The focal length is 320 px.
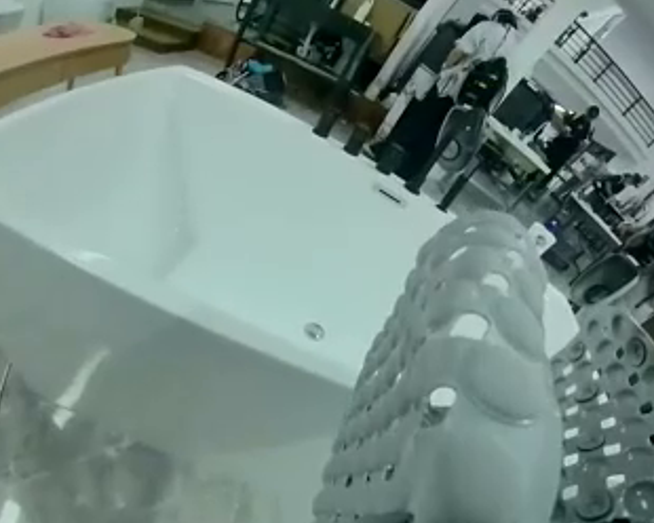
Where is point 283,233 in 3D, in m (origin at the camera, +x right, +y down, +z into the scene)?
(-0.121, -0.080, 0.965)

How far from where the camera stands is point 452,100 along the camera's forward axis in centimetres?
206.2

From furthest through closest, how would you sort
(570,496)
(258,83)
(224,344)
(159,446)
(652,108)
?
(652,108) > (258,83) > (159,446) > (224,344) > (570,496)

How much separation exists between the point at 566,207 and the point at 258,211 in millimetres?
3166

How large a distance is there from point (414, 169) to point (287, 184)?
1.71 m

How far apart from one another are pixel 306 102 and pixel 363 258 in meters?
2.47

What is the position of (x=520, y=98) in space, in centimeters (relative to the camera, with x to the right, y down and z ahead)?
(167.6, -169.8, 268.2)

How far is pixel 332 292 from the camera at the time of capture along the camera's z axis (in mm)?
966

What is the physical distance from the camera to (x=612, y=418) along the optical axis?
5.17 inches

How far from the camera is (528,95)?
2664 mm

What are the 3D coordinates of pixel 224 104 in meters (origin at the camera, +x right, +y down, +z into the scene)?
(-0.285, -0.418, 0.893)

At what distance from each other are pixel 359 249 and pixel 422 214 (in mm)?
202

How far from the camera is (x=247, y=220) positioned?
38.55 inches

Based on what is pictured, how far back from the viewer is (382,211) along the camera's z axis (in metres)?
0.89

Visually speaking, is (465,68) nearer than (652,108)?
Yes

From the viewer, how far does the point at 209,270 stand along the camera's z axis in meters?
1.01

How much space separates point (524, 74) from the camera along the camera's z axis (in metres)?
2.34

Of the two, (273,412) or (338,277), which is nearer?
(273,412)

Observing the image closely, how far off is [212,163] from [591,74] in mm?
7670

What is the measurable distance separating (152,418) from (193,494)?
23.7cm

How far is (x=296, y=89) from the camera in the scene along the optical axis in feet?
9.56

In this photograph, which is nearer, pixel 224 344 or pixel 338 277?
pixel 224 344

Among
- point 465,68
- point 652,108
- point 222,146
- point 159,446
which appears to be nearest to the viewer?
point 159,446
